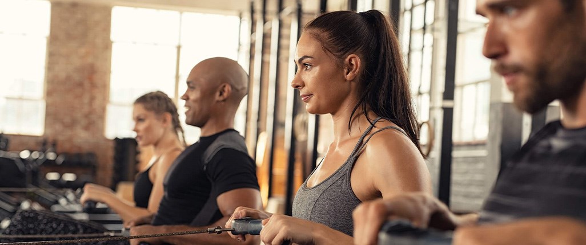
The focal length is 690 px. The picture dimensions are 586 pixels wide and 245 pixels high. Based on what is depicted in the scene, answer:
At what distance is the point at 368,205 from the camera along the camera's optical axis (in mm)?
779

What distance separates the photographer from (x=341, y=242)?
1.44m

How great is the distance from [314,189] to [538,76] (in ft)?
2.98

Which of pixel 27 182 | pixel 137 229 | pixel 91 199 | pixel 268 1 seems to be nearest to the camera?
pixel 137 229

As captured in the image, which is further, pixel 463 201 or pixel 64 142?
pixel 64 142

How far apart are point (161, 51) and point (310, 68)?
12.0 meters

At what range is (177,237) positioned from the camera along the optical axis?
2373 millimetres

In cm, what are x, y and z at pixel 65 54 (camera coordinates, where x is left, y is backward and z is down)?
(427, -1302, -128)

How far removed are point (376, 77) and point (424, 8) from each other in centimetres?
248

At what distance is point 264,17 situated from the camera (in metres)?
9.95

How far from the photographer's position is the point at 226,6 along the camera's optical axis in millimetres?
12883

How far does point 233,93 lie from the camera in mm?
2625

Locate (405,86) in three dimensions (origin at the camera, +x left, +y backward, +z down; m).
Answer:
(-0.29, -1.76, -0.09)

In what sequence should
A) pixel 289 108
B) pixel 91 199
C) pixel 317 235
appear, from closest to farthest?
pixel 317 235
pixel 91 199
pixel 289 108

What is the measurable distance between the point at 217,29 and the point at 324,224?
12.3m

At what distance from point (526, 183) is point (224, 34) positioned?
1305 cm

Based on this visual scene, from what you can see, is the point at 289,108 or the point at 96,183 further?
the point at 96,183

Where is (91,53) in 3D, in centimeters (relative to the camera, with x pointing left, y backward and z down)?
(382, -1314, -132)

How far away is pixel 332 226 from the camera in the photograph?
5.11 feet

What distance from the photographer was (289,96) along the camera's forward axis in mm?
7703

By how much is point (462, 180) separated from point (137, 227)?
19.8 ft

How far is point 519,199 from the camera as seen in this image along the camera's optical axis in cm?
80
